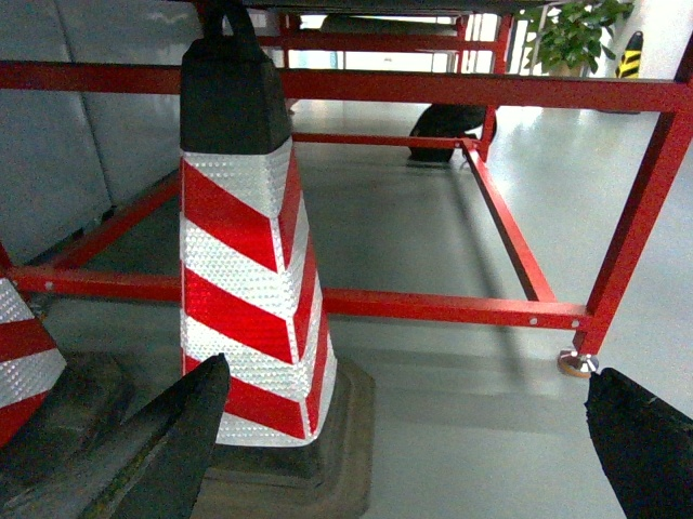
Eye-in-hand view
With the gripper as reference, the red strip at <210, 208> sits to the left.
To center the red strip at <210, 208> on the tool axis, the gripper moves 17.7cm left and 11.2cm down.
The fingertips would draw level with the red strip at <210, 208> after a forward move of 37.2cm.
